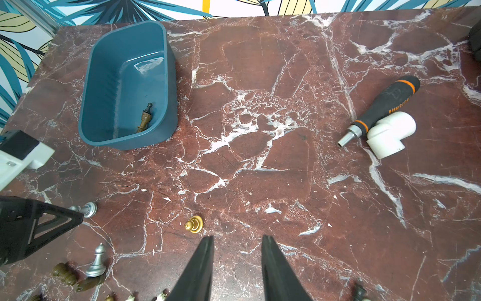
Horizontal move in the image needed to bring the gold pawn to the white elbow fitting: right.
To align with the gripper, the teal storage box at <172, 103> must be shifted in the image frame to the right.
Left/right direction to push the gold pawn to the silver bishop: left.
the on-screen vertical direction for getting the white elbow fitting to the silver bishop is down
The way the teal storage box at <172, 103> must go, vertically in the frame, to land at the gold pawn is down.
